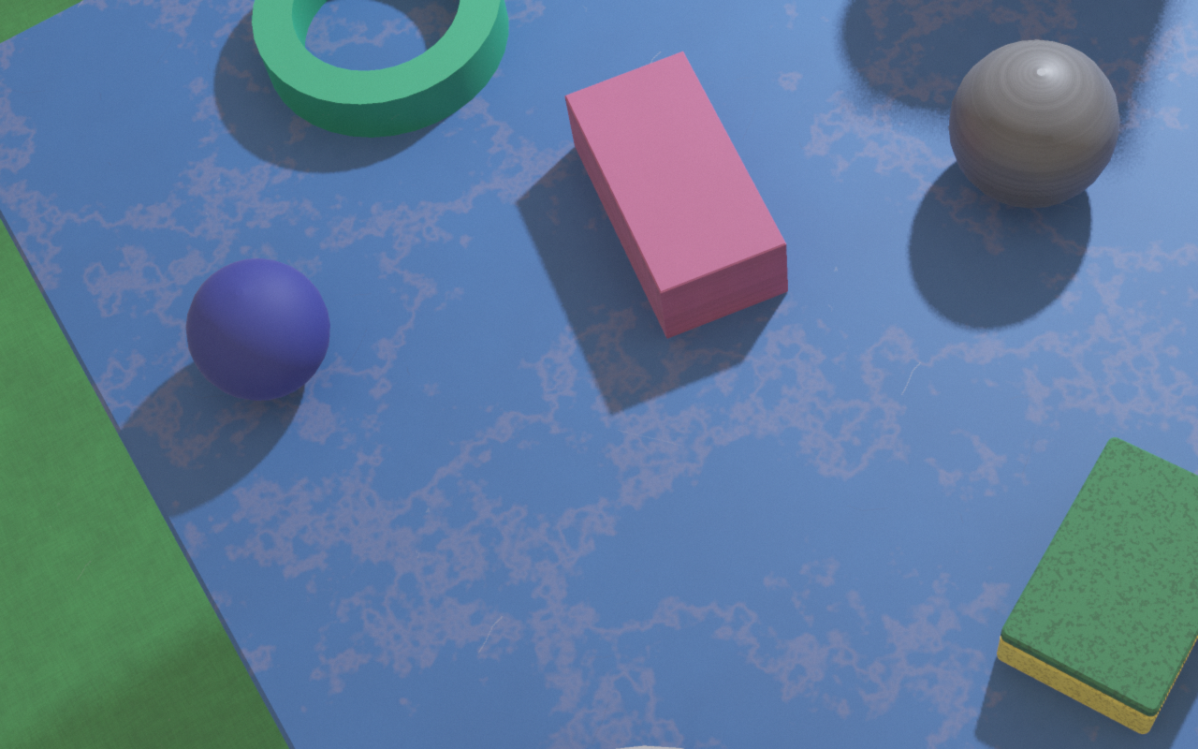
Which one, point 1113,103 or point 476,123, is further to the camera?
point 476,123

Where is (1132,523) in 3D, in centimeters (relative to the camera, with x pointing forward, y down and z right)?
(67.9, 5.4, 19.1)

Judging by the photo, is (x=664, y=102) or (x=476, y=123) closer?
(x=664, y=102)

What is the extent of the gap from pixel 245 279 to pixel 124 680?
0.866 m

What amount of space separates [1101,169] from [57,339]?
116.0 centimetres

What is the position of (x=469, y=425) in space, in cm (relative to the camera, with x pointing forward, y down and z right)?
(75.7, 2.0, -5.2)

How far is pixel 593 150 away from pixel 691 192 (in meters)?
0.046

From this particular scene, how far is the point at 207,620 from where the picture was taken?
153.5 cm

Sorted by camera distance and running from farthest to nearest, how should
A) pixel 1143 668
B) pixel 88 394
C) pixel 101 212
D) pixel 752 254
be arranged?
1. pixel 88 394
2. pixel 101 212
3. pixel 752 254
4. pixel 1143 668

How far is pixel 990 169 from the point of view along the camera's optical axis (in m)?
0.742

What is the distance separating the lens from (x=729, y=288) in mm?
752

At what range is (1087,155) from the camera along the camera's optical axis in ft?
2.406

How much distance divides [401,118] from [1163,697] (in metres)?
0.397

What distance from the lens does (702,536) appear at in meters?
0.723

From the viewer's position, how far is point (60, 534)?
158.8 centimetres

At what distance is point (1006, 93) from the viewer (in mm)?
731

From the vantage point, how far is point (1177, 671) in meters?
0.652
